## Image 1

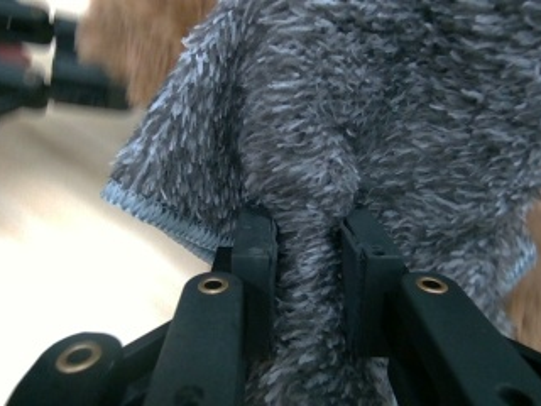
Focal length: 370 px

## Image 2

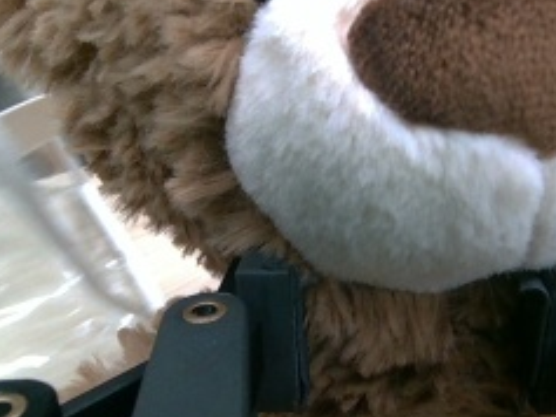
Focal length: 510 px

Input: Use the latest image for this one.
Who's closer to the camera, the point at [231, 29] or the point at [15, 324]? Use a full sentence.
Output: Comparing the point at [231, 29] with the point at [15, 324], the nearer to the camera is the point at [231, 29].
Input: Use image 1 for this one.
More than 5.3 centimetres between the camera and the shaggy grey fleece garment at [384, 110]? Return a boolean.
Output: True
